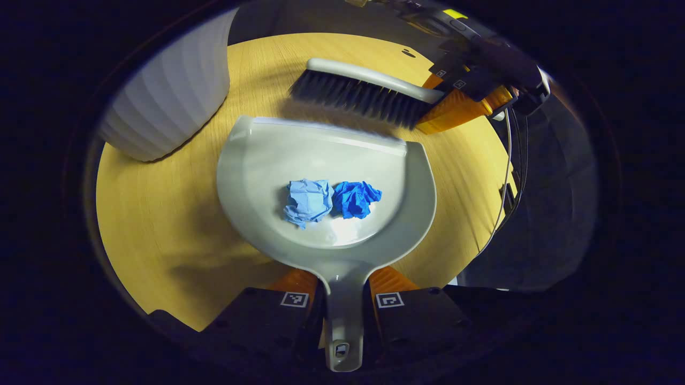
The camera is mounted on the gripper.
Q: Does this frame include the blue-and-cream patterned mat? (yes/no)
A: No
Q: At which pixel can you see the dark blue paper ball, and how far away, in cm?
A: (x=354, y=199), 14.1 centimeters
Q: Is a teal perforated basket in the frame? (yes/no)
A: No
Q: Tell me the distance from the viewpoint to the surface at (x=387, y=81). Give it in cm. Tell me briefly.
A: Depth: 10.7 centimeters.
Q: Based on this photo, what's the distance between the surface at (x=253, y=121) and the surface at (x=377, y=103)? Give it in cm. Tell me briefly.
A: Somewhere around 12.1 centimeters.
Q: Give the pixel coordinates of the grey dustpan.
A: (x=267, y=176)
